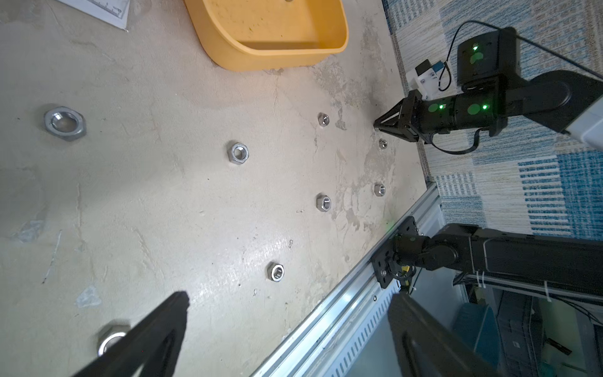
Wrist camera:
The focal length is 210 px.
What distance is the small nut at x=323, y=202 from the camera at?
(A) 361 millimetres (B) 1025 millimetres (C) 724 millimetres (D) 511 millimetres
(A)
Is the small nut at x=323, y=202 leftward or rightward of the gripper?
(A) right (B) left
(A)
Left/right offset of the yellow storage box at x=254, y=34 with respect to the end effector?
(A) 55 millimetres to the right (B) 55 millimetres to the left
(B)
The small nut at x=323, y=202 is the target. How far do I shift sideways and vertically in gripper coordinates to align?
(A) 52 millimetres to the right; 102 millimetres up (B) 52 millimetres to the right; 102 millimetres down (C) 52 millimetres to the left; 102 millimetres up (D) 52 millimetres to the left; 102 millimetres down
(B)
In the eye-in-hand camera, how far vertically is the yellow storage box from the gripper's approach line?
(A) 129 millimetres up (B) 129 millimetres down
(A)
